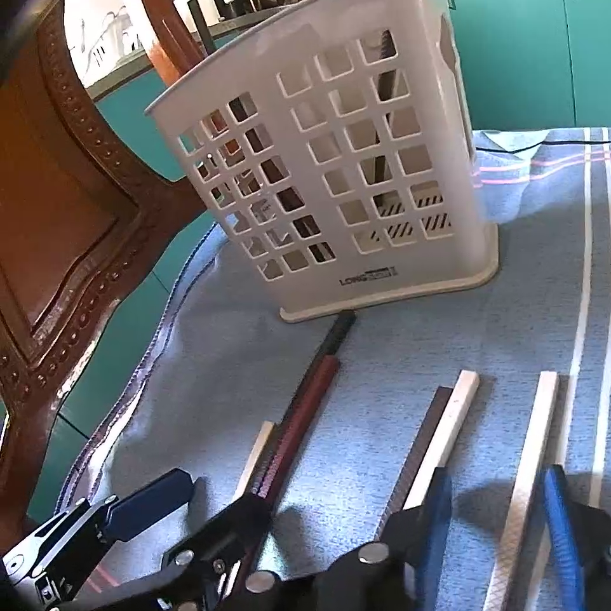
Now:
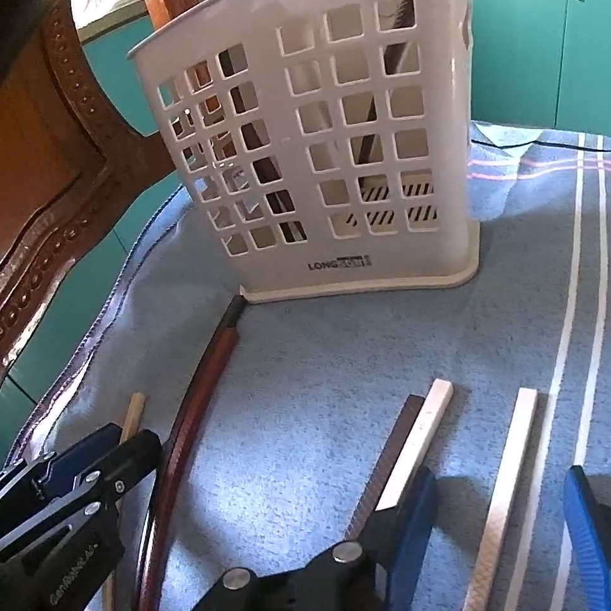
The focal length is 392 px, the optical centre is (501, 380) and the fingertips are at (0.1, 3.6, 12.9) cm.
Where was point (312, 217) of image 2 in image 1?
[337, 237]
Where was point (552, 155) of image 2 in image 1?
[561, 152]
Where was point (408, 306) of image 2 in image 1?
[434, 309]
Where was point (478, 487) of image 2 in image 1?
[505, 467]
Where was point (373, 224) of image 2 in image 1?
[394, 237]
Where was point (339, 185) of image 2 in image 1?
[357, 205]
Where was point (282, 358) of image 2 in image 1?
[322, 368]
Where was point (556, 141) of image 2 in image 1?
[563, 138]
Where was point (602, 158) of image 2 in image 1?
[608, 149]
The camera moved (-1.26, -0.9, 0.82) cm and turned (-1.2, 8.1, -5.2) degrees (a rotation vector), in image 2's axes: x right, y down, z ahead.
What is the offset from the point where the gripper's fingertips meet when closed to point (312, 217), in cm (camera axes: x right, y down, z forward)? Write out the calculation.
In image 1: (337, 237)
Lens distortion: too large to triangulate
Estimated depth ≈ 14.5 cm
Right of the camera ≈ -8.2 cm
Down from the camera ≈ -7.1 cm
From the fingertips = (right, down, depth) - fingertips = (-8.2, -7.1, 14.5) - (0.1, 3.6, 12.9) = (-8.3, -10.7, 1.6) cm
Would the fingertips close on that exact spot? no
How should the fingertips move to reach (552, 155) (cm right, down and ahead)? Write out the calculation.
In image 1: (561, 152)
Lens distortion: too large to triangulate
Estimated depth ≈ 23.3 cm
Right of the camera ≈ 3.5 cm
Down from the camera ≈ -15.3 cm
From the fingertips = (right, down, depth) - fingertips = (3.5, -15.3, 23.3) - (0.1, 3.6, 12.9) = (3.4, -18.9, 10.4) cm
Would the fingertips close on that exact spot? no
